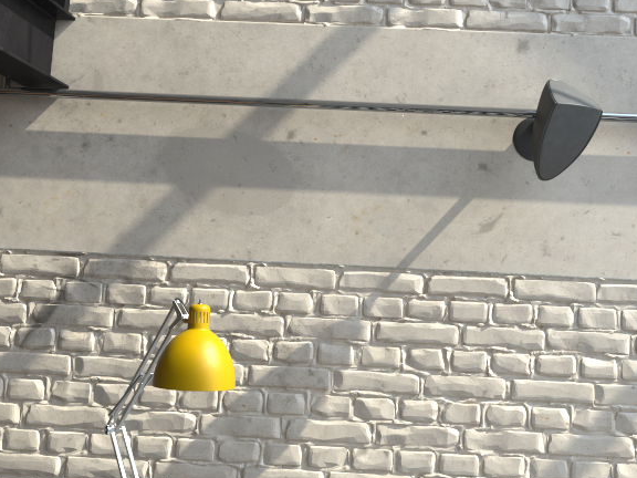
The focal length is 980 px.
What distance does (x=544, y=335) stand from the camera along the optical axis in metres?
3.05

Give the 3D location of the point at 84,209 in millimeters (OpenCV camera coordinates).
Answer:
(-750, -97, 3209)

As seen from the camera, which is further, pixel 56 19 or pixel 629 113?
pixel 56 19

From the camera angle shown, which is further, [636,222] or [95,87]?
[95,87]

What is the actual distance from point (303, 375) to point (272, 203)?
0.55 meters

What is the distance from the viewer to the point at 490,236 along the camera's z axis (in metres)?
3.08

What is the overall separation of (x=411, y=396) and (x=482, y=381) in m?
0.22

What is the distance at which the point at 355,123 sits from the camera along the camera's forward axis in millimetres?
3134

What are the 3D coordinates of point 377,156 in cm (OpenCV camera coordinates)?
(19, -26, 312)

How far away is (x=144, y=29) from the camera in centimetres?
322

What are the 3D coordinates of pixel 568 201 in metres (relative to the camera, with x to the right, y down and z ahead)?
(0.79, -0.12, 3.05)

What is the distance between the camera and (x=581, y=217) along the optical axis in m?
3.05

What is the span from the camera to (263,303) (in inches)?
123

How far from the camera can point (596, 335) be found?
303 centimetres

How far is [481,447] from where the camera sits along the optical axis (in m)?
3.06

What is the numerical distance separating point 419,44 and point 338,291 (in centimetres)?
84

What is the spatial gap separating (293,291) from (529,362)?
77 centimetres

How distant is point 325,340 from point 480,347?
484 mm

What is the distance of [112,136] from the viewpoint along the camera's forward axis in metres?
3.21

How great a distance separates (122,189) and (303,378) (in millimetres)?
839

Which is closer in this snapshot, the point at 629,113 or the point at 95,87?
the point at 629,113
